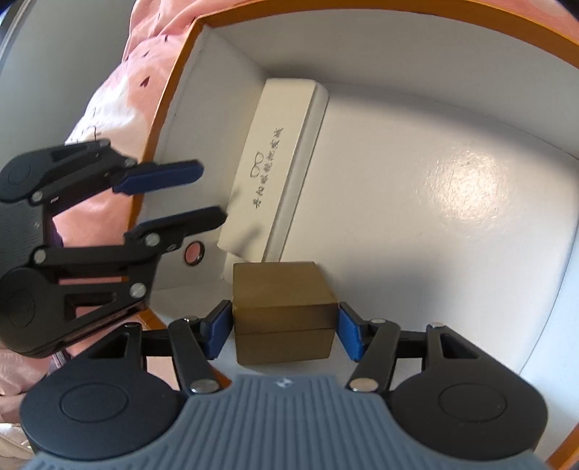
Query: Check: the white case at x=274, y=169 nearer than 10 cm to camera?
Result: no
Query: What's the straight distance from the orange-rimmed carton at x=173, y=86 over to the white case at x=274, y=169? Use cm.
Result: ~10.1 cm
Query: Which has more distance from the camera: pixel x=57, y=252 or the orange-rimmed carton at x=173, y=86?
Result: the orange-rimmed carton at x=173, y=86
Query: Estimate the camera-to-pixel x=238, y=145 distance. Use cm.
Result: ~21.8 cm
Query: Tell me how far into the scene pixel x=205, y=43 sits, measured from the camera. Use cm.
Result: ~14.6 cm
